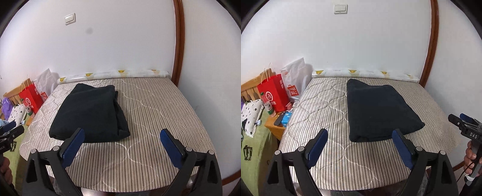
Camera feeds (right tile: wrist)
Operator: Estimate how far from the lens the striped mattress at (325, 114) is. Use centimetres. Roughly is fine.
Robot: 35 cm
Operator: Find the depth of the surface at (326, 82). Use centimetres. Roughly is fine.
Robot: 55 cm
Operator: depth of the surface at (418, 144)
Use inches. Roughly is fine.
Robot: 10 in
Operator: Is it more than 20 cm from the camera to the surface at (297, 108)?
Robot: yes
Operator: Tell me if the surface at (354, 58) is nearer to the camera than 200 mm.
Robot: no
